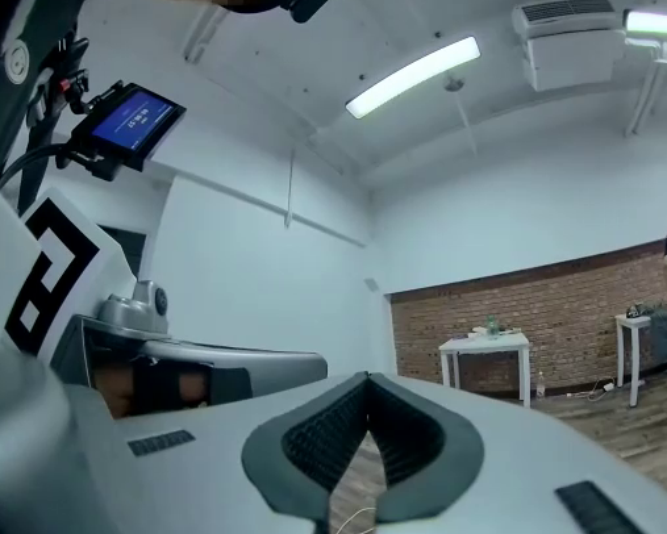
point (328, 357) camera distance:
191 centimetres
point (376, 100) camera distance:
140 centimetres
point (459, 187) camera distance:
208 centimetres
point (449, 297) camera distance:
210 centimetres
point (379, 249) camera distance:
279 centimetres
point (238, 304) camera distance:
146 centimetres
